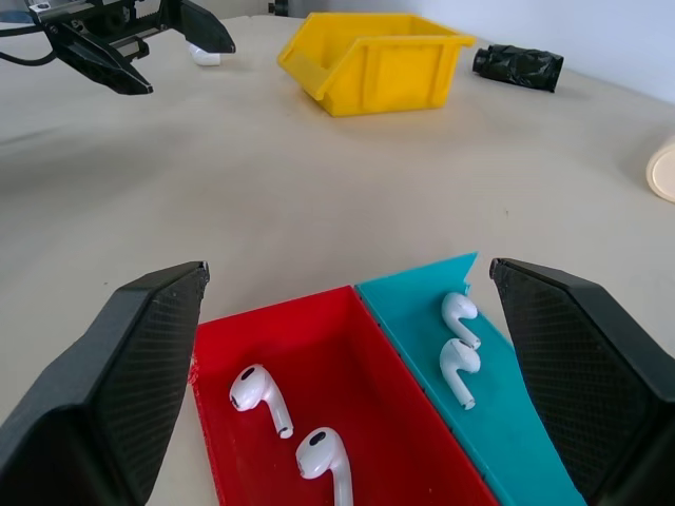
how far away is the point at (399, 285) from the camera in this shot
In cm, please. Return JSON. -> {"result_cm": 20.0}
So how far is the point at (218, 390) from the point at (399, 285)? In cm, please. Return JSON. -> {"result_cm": 9.5}
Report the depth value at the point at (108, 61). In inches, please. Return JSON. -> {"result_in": 11.0}
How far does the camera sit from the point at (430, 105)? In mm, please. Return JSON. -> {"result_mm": 468}
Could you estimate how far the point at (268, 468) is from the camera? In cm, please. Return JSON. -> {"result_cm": 15.9}
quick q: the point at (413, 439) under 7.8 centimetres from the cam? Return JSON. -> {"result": false}
